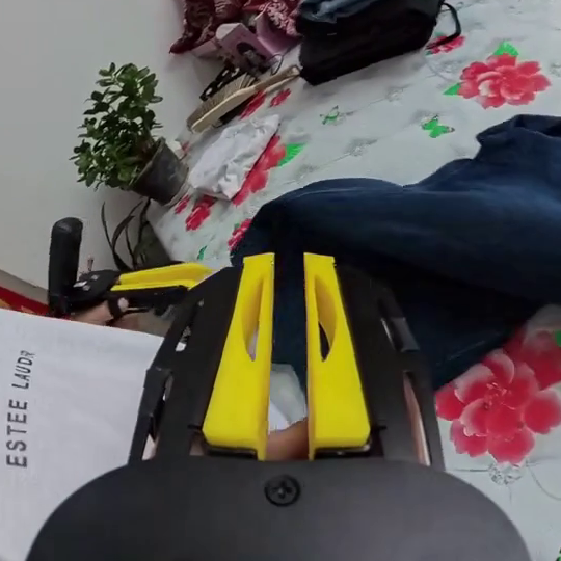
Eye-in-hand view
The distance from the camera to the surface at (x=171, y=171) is 34.8 in.
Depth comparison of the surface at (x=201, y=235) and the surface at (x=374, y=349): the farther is the surface at (x=201, y=235).
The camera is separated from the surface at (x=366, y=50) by 18.9 in.
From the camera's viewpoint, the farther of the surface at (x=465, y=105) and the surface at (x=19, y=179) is the surface at (x=19, y=179).
